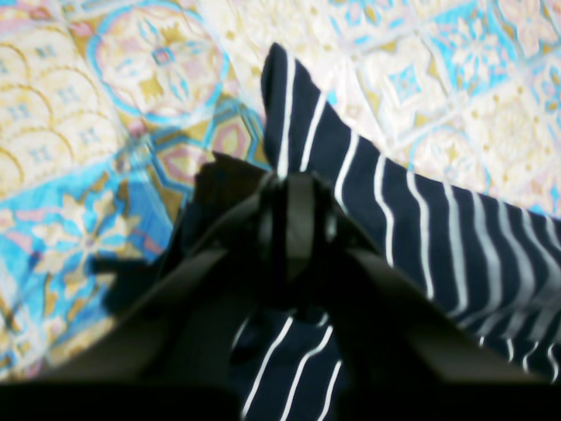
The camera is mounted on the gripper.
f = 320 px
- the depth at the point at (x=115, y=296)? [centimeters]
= 19.7
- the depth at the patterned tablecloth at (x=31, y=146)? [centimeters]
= 19.6
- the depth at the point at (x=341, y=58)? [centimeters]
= 25.3
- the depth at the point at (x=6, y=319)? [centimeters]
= 18.4
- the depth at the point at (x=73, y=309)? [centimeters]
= 19.1
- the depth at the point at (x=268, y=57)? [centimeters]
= 23.8
